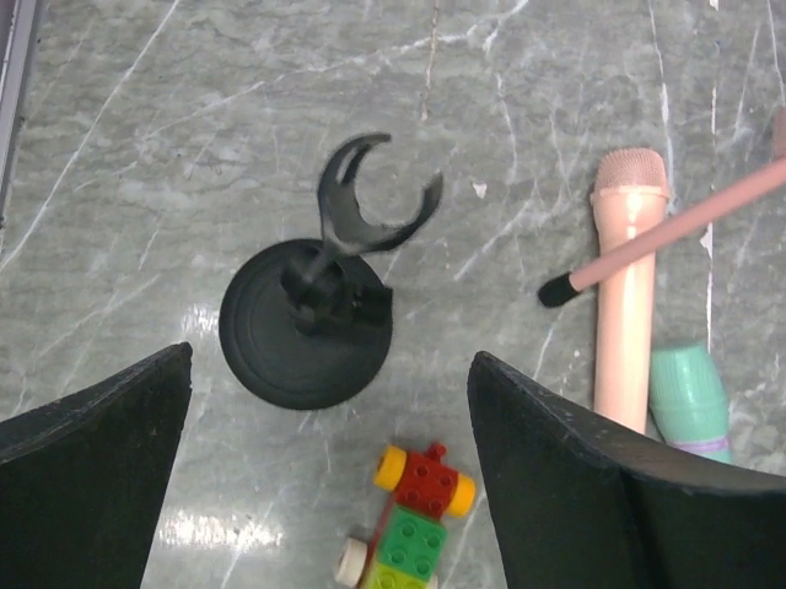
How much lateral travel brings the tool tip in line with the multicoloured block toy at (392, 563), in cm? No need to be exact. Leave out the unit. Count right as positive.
3
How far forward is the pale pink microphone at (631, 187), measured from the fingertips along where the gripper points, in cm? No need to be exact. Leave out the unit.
19
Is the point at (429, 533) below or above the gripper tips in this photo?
below
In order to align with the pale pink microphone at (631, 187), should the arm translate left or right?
right
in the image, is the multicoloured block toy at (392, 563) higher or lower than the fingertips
lower
